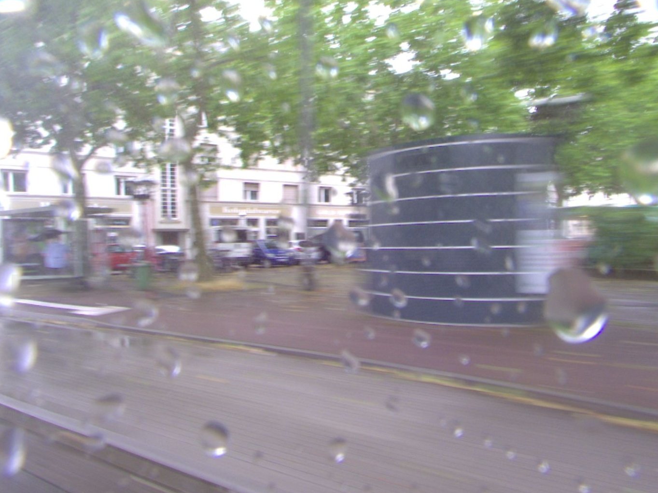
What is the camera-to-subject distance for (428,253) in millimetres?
7078

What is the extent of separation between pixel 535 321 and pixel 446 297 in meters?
1.30

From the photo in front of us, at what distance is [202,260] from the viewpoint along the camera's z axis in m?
15.0

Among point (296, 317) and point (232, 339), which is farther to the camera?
point (296, 317)

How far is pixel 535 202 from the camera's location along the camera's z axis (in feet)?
22.0

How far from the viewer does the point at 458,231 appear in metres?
6.84

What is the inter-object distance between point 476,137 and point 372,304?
3.09 m

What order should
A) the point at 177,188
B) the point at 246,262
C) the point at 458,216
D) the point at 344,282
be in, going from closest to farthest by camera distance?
the point at 458,216, the point at 344,282, the point at 246,262, the point at 177,188

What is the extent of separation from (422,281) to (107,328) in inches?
245

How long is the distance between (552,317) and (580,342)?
0.86 metres

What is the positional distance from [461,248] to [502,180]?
1090 mm

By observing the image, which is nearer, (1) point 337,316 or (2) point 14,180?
(1) point 337,316

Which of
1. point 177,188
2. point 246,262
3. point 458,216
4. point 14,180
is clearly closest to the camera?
point 458,216

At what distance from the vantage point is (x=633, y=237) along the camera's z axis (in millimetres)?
13288

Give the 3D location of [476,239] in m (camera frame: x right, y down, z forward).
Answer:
(2.15, -0.11, 6.74)

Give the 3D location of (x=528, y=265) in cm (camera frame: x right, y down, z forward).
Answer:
(287, 26, 666)

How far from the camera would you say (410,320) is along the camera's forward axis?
724 cm

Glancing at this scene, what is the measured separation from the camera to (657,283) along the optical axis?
12083 millimetres

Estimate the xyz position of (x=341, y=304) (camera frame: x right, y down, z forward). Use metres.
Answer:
(0.27, 1.20, 10.27)

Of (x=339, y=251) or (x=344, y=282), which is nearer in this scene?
(x=344, y=282)

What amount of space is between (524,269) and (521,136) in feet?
6.03

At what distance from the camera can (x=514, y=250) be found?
6.66 meters

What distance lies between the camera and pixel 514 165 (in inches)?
262
